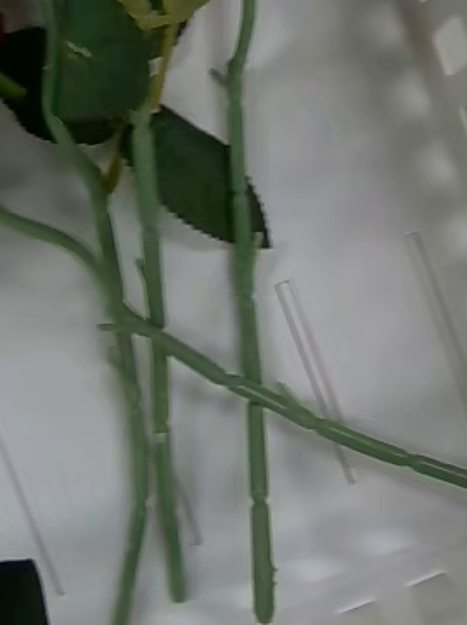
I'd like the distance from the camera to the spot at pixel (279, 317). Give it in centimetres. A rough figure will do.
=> It's about 23 centimetres away.
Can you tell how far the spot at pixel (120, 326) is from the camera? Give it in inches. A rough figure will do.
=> 9 inches, roughly.
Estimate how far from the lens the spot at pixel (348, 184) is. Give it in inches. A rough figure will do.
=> 9 inches from the camera.
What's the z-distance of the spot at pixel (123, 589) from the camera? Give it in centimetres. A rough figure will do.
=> That's 24 centimetres.
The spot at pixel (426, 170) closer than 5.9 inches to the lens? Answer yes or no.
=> no
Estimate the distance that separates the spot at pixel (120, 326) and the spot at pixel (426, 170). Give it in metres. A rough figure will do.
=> Looks like 0.12 metres.
